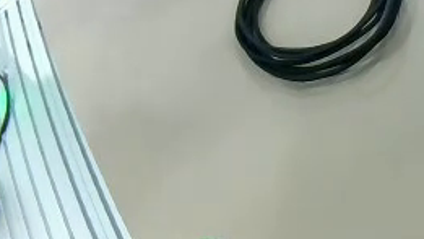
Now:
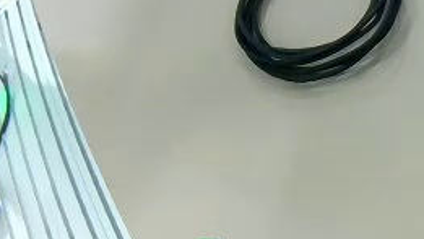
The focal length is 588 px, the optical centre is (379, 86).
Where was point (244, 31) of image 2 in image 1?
[245, 31]
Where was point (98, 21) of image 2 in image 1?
[98, 21]
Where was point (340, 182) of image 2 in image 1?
[340, 182]
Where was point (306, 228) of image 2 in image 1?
[306, 228]
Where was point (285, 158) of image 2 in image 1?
[285, 158]
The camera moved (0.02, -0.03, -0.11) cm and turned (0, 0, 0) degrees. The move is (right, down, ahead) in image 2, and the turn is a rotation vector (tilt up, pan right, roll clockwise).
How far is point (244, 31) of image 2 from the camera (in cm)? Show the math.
In image 1: (245, 31)
Lens distortion: small
Without the rotation = (245, 31) rotated by (0, 0, 0) degrees = (245, 31)
Parallax in x = 245 - 244 = 1 px, too small to triangulate
Depth by eye ≈ 48.5 cm
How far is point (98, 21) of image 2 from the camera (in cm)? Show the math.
In image 1: (98, 21)
Lens distortion: too large to triangulate
Depth by eye ≈ 57.3 cm
